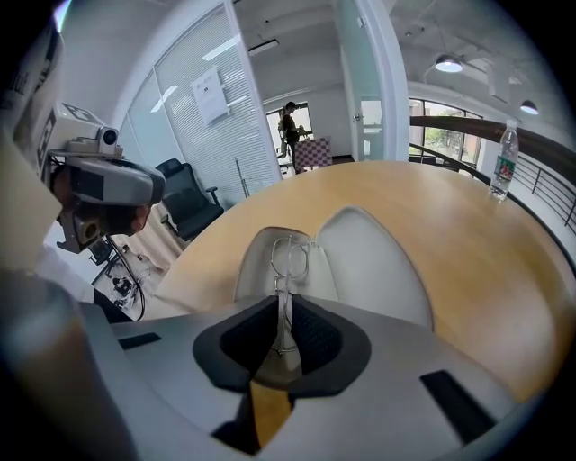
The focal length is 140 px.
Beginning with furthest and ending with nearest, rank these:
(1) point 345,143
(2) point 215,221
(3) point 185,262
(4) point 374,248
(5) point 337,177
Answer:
1. (1) point 345,143
2. (5) point 337,177
3. (2) point 215,221
4. (3) point 185,262
5. (4) point 374,248

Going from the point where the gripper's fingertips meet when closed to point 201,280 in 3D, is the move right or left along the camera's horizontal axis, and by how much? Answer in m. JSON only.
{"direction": "left", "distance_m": 0.128}

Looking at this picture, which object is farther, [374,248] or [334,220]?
[334,220]

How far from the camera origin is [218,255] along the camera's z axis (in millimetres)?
224

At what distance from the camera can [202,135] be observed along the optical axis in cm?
103.4

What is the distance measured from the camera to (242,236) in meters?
0.254

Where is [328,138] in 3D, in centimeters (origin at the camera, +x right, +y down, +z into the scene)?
(66.8, -152.0, 201.1)

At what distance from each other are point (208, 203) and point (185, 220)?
1.031 ft

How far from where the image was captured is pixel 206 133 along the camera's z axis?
3.335ft

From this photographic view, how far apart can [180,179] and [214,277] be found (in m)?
1.564

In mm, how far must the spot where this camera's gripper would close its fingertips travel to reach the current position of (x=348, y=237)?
90

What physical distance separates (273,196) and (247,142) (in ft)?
3.091

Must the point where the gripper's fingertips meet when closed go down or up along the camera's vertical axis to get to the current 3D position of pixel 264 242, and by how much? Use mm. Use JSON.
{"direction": "up", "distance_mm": 36}

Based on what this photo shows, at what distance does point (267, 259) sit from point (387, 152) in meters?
1.105

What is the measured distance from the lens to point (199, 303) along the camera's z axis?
0.490 feet

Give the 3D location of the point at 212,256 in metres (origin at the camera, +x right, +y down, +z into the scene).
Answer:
(-0.137, 0.051, 0.226)

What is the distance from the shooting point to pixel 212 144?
3.540 feet

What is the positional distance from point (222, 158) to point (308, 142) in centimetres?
162.1

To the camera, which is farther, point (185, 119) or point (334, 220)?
point (185, 119)

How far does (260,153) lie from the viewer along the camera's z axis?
1050 mm

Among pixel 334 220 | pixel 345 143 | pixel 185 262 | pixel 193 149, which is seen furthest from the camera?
pixel 345 143

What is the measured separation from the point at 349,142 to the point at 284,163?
6.052 ft

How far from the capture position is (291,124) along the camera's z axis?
7.625ft

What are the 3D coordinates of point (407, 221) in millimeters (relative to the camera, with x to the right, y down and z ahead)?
(192, -10, 179)

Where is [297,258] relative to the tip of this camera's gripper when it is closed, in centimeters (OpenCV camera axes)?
(1.7, -1.7, 5.0)

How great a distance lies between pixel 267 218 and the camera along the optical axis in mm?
286

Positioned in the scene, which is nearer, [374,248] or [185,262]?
[374,248]
